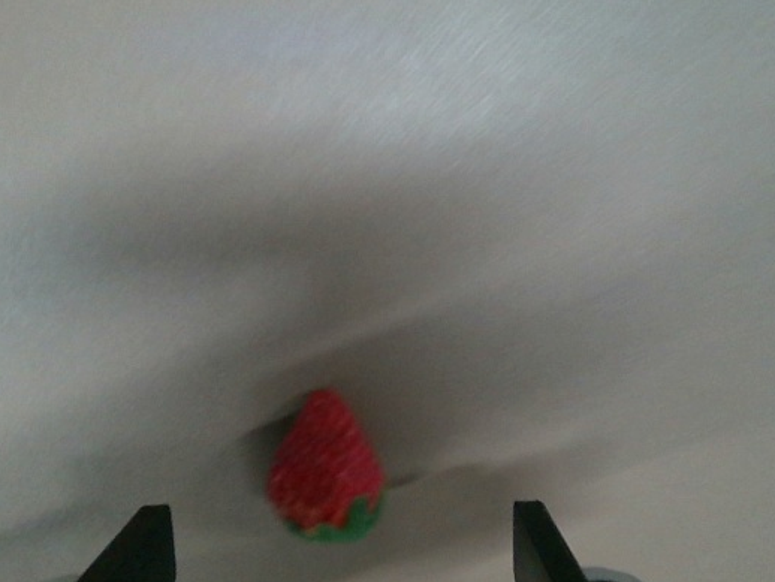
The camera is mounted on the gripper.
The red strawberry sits 5.7 inches from the camera.
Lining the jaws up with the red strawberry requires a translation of 0.1 inches left and 0.7 inches up.
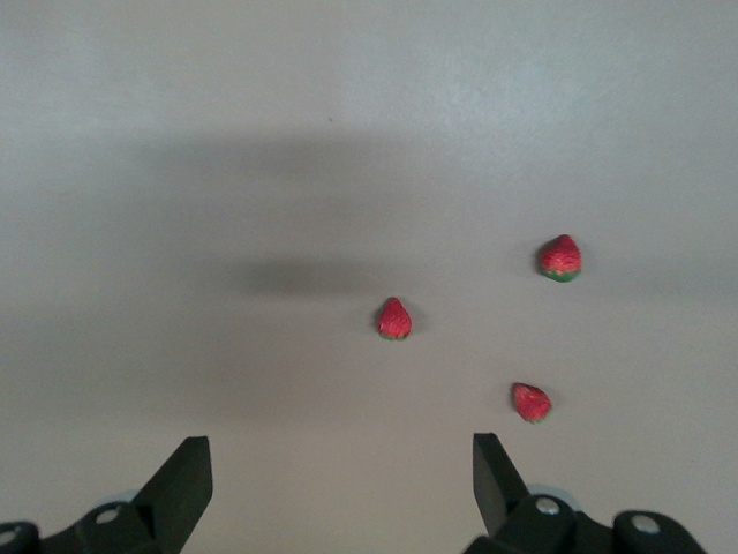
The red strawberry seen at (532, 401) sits 15.9 inches from the camera.
